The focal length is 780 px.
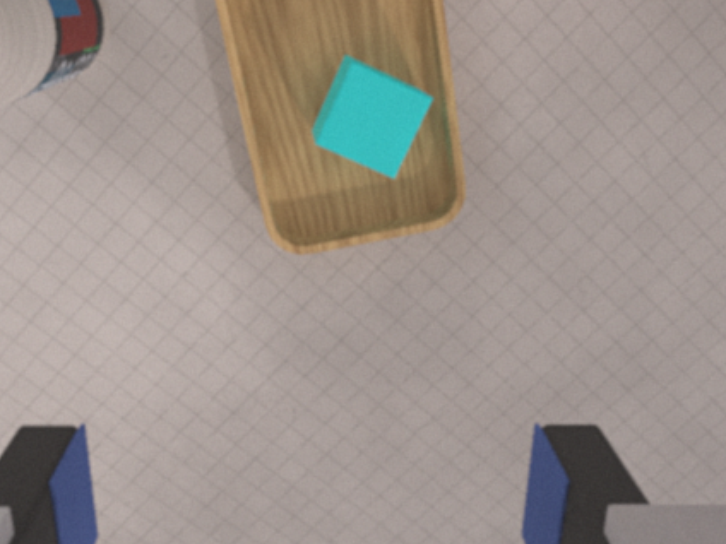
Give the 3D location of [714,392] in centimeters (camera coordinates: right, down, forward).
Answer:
(19.6, 6.8, 44.3)

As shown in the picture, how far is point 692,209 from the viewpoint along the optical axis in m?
0.404

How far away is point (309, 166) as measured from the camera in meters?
0.373

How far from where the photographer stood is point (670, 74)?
1.246 ft

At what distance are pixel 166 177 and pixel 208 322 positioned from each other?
0.078 meters

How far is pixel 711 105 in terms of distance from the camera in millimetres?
387

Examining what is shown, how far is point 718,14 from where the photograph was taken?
37.3cm

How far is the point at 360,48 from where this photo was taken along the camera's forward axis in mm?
357

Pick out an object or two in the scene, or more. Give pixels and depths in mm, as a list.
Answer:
- cube (370,117): 330 mm
- tray (300,53): 355 mm

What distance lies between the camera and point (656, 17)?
37.0 centimetres

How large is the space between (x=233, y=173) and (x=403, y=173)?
8.2cm

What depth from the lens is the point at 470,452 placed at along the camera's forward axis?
0.440 meters

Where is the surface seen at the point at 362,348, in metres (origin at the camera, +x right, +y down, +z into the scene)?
(-0.001, 0.040, 0.411)

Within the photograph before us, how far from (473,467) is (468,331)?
0.281 feet
